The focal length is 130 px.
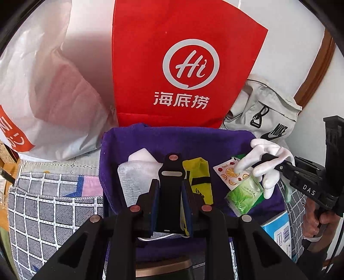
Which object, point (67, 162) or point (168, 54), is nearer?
point (168, 54)

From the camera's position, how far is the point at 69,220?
0.468 ft

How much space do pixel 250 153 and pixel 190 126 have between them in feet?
0.428

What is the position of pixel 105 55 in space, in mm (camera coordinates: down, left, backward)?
(-187, 129, -190)

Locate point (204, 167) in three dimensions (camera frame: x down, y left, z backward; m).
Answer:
(0.028, -0.053, -0.198)

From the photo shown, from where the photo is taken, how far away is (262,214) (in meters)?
0.198

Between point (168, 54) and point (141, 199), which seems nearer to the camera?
point (141, 199)

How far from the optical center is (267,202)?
21.7 cm

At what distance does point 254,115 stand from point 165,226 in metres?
0.309

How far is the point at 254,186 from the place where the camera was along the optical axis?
20.7cm

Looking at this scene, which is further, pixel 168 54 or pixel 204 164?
pixel 204 164

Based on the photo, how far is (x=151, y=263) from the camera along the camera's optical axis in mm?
113

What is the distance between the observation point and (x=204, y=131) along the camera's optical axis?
0.261 m

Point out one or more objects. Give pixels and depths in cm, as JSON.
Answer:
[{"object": "fruit-print packet", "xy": [230, 172], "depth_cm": 23.7}, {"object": "green tissue pack", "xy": [245, 196], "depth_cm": 19.6}, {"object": "yellow pouch", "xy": [200, 172], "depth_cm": 19.2}, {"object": "purple towel", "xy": [194, 138], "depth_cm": 26.2}]

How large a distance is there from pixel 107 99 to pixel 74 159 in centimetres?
13.3

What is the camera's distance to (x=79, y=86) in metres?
0.139

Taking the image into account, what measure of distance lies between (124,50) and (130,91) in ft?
0.226

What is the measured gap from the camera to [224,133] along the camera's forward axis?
0.901ft
